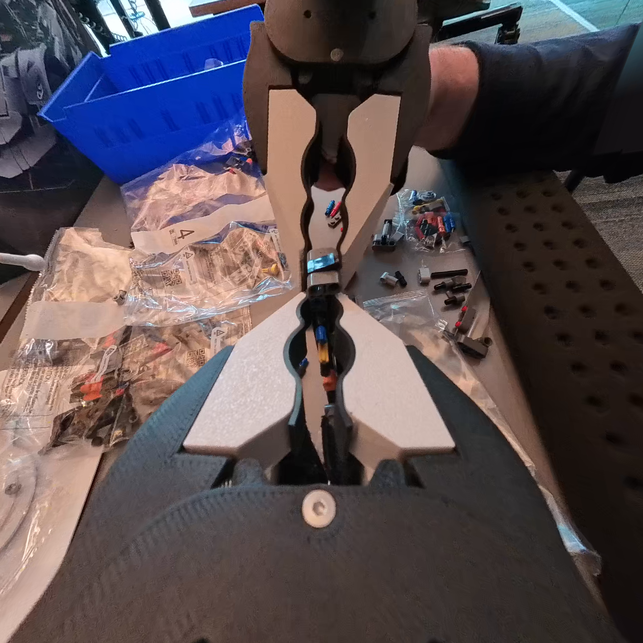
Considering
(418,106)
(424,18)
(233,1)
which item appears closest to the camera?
(418,106)

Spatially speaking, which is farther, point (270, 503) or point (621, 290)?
point (621, 290)

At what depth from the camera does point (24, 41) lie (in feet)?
1.116

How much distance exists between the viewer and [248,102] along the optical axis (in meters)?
0.136

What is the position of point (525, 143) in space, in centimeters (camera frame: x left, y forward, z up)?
(-18.3, 24.2, 16.0)

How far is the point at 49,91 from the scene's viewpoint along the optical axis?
366 millimetres

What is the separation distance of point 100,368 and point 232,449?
243mm

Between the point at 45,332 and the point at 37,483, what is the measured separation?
0.127 metres

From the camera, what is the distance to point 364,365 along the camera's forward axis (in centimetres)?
8.6

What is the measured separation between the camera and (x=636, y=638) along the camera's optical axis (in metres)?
0.125

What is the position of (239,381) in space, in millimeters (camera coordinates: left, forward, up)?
(24, 80, -18)

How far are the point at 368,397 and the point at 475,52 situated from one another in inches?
11.34

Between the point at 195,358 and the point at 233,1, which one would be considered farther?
the point at 233,1

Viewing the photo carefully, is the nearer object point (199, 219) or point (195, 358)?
point (195, 358)

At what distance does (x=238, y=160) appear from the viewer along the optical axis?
35.6 centimetres

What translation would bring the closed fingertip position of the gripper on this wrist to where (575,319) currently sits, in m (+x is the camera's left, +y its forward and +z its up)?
(-0.181, 0.041, -0.014)

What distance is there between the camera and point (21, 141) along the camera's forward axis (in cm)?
33.1

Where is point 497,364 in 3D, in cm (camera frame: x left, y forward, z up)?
(-13.3, 20.5, -3.3)

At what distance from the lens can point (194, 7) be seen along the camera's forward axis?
43.00 inches

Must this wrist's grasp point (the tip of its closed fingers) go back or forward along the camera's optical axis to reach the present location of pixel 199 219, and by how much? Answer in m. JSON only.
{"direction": "forward", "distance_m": 0.163}

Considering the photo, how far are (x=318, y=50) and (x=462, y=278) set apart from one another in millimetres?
193

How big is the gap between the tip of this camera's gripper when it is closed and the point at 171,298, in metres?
0.185

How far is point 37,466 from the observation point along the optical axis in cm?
21.4

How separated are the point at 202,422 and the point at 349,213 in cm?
11.5

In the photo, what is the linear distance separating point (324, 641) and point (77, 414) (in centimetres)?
26.8

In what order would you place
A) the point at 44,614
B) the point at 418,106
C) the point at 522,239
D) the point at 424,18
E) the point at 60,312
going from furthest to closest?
1. the point at 424,18
2. the point at 60,312
3. the point at 522,239
4. the point at 418,106
5. the point at 44,614

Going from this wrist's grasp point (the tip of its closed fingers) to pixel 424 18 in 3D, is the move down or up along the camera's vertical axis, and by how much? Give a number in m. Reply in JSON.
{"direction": "up", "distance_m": 0.380}
